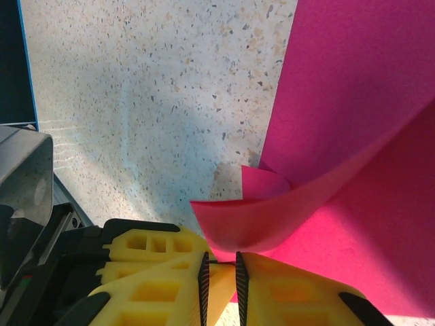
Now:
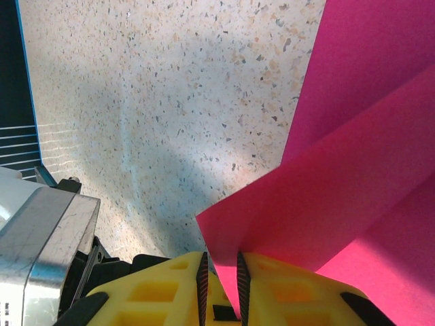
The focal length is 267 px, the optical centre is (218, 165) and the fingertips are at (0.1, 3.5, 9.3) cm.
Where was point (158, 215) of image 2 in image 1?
[154, 195]
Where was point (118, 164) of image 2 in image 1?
[116, 148]
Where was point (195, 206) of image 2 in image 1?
[189, 181]
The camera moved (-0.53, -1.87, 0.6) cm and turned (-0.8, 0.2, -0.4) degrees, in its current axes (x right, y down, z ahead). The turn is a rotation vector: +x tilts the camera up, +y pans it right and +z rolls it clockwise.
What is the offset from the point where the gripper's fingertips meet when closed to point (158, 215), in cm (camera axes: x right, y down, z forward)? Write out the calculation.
Same point in image 1: (154, 195)
Lens distortion: small
Without the rotation = (154, 195) rotated by (0.8, -0.2, 0.4) degrees = (153, 191)
Shift in y = 191 - 215 = -24 px
Pixels from centre = 191 - 165 = 26 px
Depth = (focal length * move down - pixels from centre * move ahead) / shift = (267 * (-1.87) - 26 * 0.6) / (-24) = (-499.29 - 15.6) / (-24) = -514.89 / (-24) = 21.5 cm
Right of the camera = (x - centre x) * depth / focal length = (158 - 218) * 21.5 / 267 = -4.8 cm
Down from the camera = (y - centre y) * depth / focal length = (215 - 165) * 21.5 / 267 = 4.0 cm
From the fingertips = (right, down, depth) - fingertips = (-4.8, 4.0, 21.5) - (0.1, 3.5, 9.3) = (-4.9, 0.5, 12.2) cm
Would closing now pinch that exact spot? no
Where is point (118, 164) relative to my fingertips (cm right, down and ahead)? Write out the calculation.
Same point in image 1: (116, 148)
Lens distortion: small
Without the rotation = (116, 148) rotated by (0.8, -0.2, 0.4) degrees = (115, 144)
Shift in y = 144 - 164 = -20 px
Pixels from centre = 144 - 165 = -21 px
Depth = (focal length * move down - pixels from centre * move ahead) / shift = (267 * (-1.87) - (-21) * 0.6) / (-20) = (-499.29 - (-12.6)) / (-20) = -486.69 / (-20) = 24.3 cm
Right of the camera = (x - centre x) * depth / focal length = (118 - 218) * 24.3 / 267 = -9.1 cm
Down from the camera = (y - centre y) * depth / focal length = (164 - 165) * 24.3 / 267 = -0.1 cm
From the fingertips = (right, down, depth) - fingertips = (-9.1, -0.1, 24.3) - (0.1, 3.5, 9.3) = (-9.2, -3.6, 15.0) cm
Would closing now pinch that exact spot? no
